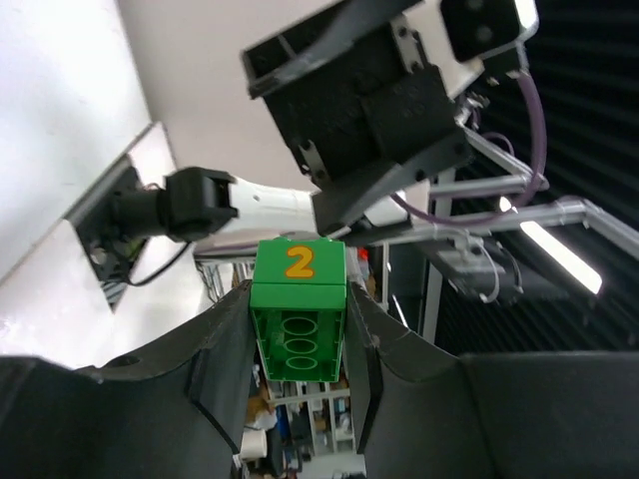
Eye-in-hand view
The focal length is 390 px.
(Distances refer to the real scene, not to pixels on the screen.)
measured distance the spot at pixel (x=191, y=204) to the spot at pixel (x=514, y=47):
362 mm
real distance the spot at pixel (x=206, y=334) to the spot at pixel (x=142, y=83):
739 mm
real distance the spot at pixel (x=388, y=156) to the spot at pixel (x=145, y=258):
465 mm
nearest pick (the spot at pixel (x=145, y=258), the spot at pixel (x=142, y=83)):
the spot at pixel (x=145, y=258)
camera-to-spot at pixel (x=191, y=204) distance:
463 mm
